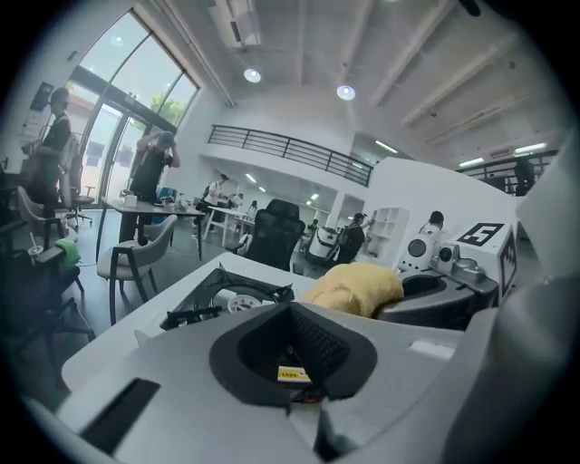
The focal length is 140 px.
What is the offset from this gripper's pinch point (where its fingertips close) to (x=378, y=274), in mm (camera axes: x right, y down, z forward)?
(80, -13, 8)

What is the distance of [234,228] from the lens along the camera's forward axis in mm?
4548

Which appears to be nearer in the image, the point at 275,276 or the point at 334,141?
the point at 275,276

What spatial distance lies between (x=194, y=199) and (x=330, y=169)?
5296 millimetres

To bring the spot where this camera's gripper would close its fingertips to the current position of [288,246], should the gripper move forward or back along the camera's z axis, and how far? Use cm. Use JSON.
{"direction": "forward", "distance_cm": 129.4}

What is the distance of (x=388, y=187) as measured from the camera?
3053 millimetres

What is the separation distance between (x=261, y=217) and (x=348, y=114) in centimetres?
561.3

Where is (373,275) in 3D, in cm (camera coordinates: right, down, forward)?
(8.2, 4.1, 11.8)

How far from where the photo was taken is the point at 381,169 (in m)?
3.539

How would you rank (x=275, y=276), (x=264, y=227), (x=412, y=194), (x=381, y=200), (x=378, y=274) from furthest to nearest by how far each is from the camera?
1. (x=381, y=200)
2. (x=412, y=194)
3. (x=264, y=227)
4. (x=275, y=276)
5. (x=378, y=274)

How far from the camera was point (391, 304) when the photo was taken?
0.102 m

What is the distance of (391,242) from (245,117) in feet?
20.330

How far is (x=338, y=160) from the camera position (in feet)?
13.893

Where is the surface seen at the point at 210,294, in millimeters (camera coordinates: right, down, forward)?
(-156, 121, 240)

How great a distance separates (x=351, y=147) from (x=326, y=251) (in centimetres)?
378.5

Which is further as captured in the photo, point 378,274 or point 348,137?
point 348,137

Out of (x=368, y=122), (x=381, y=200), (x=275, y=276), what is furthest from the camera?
(x=368, y=122)

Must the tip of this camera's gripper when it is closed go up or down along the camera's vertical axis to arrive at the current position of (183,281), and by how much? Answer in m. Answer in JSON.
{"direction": "down", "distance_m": 0.091}

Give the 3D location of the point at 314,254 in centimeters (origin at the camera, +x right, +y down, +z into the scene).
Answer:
(70.0, 58.2, 376.3)

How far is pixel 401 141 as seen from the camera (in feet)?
12.761

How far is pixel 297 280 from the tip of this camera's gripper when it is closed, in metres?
0.557

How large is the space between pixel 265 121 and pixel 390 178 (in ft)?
14.957

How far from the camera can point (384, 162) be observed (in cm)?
338.9

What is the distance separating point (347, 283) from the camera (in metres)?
0.119

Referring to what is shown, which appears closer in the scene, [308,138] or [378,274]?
[378,274]

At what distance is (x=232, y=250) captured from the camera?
3.422 feet

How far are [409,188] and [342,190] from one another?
214.3 cm
